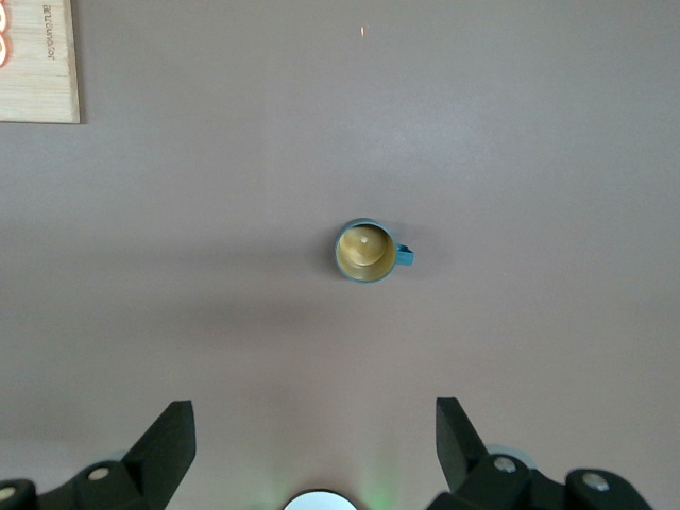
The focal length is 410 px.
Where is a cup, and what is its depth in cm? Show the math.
Position in the image: (367, 250)
Opposite edges: (341, 229), (388, 273)
Apparent span = √((388 − 341)² + (273 − 229)²) = 64 px
Real span ≈ 9.4 cm
Distance from the camera = focal length × real span ÷ apparent span = 410 × 9.4 ÷ 64 = 60.2 cm
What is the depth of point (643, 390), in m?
0.658
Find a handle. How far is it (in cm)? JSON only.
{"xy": [405, 255], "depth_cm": 60.1}
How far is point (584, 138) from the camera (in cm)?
59.4
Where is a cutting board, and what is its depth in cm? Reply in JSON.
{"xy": [38, 82], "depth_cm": 59.1}
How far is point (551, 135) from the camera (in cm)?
59.4
